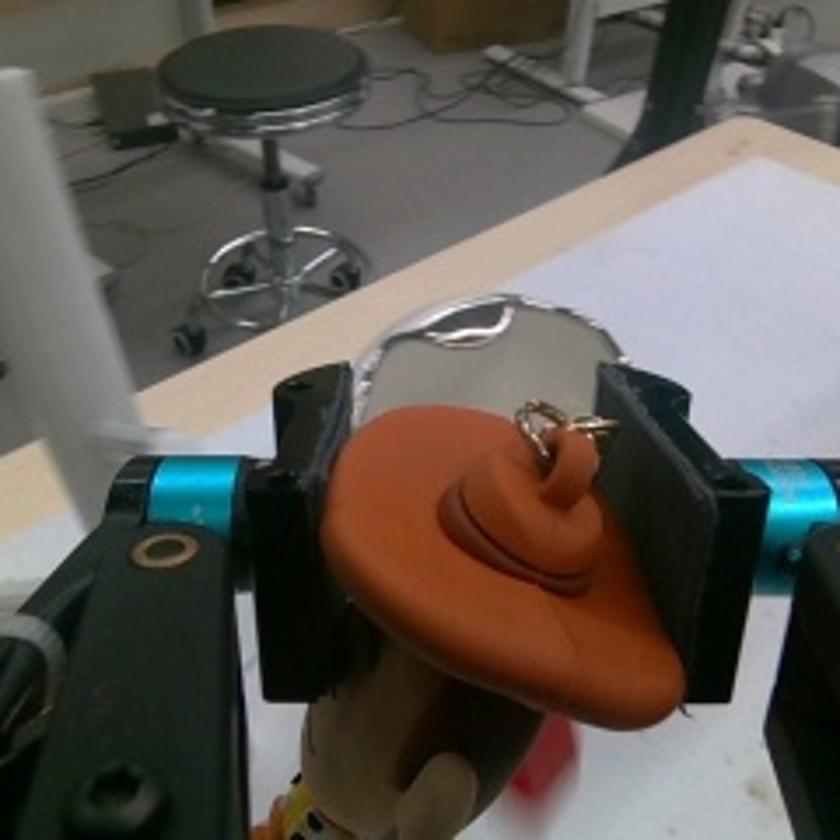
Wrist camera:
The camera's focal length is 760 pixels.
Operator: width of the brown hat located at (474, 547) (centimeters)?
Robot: 3.9 cm
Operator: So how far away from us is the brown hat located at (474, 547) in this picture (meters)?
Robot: 0.082 m
